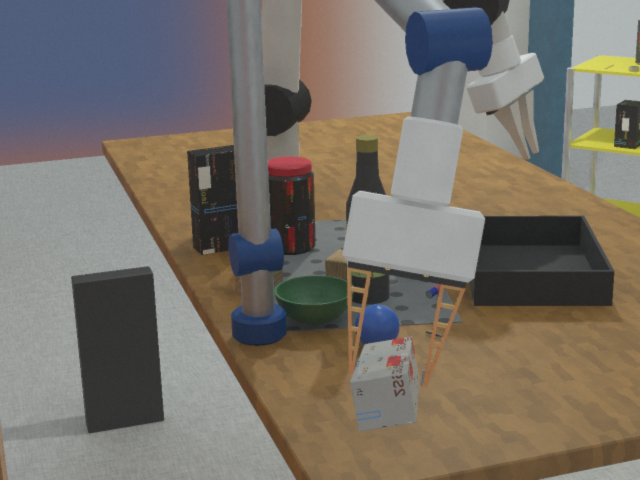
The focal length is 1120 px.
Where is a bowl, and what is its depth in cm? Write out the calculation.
Location: (313, 294)
Edges: (276, 300), (347, 300)
Span in the image = 347 - 276 = 71 px
Physical span ~ 9.4 cm
Depth = focal length * physical span / span in the image = 1120 * 9.4 / 71 = 148.3 cm
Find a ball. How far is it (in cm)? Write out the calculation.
Location: (378, 324)
Edges: (362, 325), (399, 325)
Span in the image = 399 - 362 = 37 px
Physical span ~ 4.7 cm
Depth = focal length * physical span / span in the image = 1120 * 4.7 / 37 = 142.3 cm
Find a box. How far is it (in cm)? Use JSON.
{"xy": [386, 385], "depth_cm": 89.8}
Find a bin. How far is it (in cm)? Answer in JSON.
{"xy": [541, 253], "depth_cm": 173.8}
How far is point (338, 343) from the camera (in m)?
1.44
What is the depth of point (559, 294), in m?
1.54
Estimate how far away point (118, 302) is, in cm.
304.3
